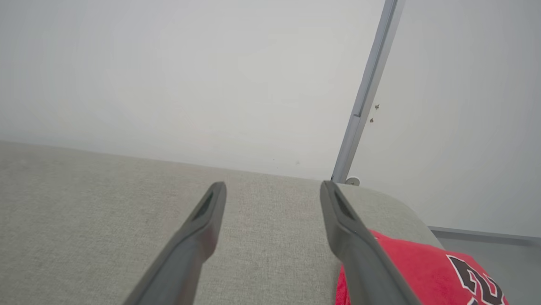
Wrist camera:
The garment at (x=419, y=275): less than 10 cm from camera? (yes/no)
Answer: no
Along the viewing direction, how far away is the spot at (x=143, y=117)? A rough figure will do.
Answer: 58 cm
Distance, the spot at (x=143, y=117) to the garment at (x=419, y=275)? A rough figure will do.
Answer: 62 cm
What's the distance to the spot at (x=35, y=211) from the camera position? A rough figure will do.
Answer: 28 cm
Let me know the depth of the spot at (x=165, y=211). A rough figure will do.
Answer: 32 cm
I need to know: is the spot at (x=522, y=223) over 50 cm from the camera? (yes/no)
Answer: yes
